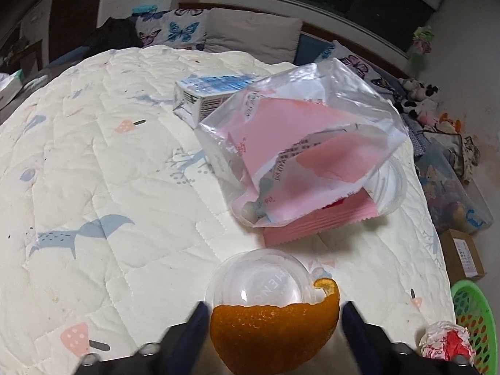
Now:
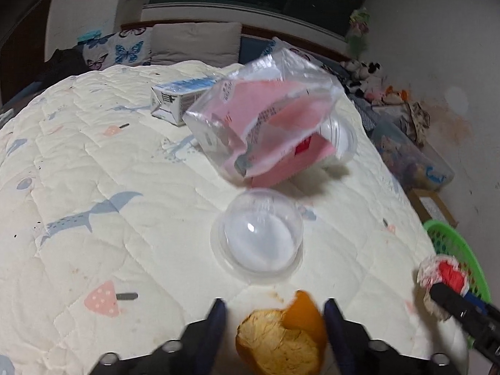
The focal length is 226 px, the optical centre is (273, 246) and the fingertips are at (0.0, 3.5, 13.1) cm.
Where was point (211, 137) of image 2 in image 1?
[222, 163]
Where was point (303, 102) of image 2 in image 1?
[348, 142]
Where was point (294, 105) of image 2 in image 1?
[335, 142]
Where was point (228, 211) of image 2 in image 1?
[227, 265]
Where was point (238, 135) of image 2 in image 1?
[250, 174]
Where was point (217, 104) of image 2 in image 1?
[238, 120]
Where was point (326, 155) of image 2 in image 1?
[364, 216]
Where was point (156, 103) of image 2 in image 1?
[179, 100]
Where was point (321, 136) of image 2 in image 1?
[363, 191]
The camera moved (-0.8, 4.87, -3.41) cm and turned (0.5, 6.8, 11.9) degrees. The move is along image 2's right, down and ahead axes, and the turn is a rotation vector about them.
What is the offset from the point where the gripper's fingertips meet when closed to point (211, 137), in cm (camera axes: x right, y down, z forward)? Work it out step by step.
Match in image 1: (222, 163)
Lens distortion: too large to triangulate
Depth ≈ 17.4 cm
Right of the camera ≈ -5.4 cm
Down from the camera ≈ -9.5 cm
From the fingertips = (right, down, depth) - fingertips = (-5.4, -9.5, 17.4) - (0.0, 3.5, 13.1) = (-5.4, -13.0, 4.3) cm
Would the fingertips close on that exact spot? no
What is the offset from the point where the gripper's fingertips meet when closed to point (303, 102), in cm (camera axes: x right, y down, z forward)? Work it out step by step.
Match in image 1: (348, 142)
Lens distortion: too large to triangulate
Depth ≈ 13.8 cm
Right of the camera ≈ 2.2 cm
Down from the camera ≈ -10.4 cm
From the fingertips = (right, down, depth) - fingertips = (2.2, -10.4, 13.8) - (0.0, 3.5, 13.1) = (2.2, -13.9, 0.7) cm
Would the fingertips close on that exact spot? no
